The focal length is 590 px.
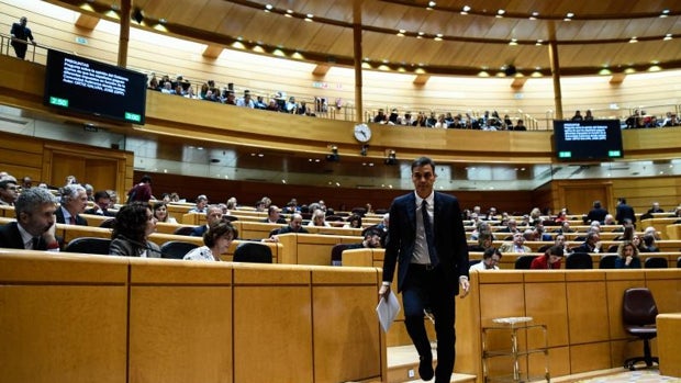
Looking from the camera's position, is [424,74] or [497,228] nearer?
[497,228]

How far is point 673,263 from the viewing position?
313 inches

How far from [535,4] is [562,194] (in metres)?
5.83

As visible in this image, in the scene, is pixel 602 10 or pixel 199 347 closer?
pixel 199 347

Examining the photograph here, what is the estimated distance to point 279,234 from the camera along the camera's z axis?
22.9ft

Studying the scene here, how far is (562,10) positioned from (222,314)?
1585 cm

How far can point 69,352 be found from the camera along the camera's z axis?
2.04 m

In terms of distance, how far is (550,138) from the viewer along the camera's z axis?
17031 mm

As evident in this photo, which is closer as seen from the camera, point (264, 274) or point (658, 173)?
point (264, 274)

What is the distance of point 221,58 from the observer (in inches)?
679

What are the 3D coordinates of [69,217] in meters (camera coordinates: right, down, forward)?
(-2.20, 0.21, 4.75)

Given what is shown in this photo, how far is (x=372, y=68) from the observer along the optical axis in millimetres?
18250

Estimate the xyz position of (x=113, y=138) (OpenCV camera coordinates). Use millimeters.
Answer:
(-5105, -1187, 13180)

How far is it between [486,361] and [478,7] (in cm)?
1305

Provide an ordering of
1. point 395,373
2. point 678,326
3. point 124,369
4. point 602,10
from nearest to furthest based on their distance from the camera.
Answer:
1. point 124,369
2. point 395,373
3. point 678,326
4. point 602,10

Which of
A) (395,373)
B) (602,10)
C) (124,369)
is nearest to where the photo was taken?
(124,369)

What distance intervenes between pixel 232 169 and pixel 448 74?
7723 millimetres

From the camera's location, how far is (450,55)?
18.2 metres

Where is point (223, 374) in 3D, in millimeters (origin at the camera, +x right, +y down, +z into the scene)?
(-510, 800, 2553)

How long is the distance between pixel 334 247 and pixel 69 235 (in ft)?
10.3

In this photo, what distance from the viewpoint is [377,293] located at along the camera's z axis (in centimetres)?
369

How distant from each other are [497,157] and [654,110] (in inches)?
268

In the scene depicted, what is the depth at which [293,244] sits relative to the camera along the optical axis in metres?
6.66
